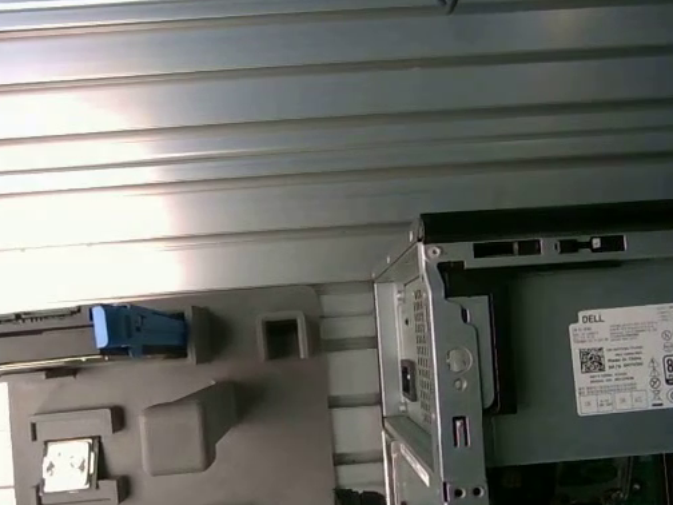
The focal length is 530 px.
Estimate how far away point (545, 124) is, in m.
0.38
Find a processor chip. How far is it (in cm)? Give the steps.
Position in the image: (71, 458)
Edges: (42, 465), (95, 465)
Size in pixels = 95 - 42 = 53 px
Physical size ≈ 3.5 cm
Depth = focal length * physical size / size in pixels = 530 * 3.5 / 53 = 35.0 cm
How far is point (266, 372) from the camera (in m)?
0.36
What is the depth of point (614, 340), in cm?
21.4
